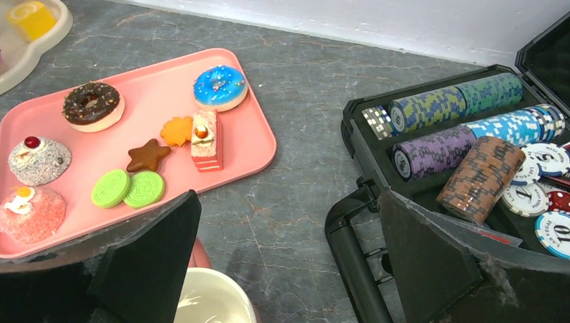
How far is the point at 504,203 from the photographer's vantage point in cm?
26.7

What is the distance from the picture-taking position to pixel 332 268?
0.298 meters

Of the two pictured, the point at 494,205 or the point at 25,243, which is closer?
the point at 494,205

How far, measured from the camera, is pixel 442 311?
0.287 feet

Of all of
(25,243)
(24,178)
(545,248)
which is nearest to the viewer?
(545,248)

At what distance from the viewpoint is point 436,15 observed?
0.432m

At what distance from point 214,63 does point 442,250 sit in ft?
1.409

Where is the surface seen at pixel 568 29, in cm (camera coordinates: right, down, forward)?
(30.7, -14.3, 33.6)

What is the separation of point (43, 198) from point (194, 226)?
0.272m

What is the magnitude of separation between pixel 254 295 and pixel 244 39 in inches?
14.60

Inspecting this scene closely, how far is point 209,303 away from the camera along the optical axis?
0.825ft

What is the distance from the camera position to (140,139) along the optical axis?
389 millimetres

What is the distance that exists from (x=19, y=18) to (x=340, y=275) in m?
0.586

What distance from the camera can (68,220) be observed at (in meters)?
0.336

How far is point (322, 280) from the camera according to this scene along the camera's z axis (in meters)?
0.293

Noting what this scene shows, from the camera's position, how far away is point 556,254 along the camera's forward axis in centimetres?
24.3

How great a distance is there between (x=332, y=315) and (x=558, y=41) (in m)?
0.380

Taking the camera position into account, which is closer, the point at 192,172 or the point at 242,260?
the point at 242,260

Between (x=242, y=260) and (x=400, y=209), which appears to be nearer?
(x=400, y=209)

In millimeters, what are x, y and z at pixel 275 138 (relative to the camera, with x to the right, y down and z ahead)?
(-11, -28, 384)

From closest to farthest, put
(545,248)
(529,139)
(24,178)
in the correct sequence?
1. (545,248)
2. (529,139)
3. (24,178)

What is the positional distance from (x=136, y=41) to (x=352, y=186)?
1.327 ft

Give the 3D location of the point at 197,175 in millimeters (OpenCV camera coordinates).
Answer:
(-97, 16, 356)
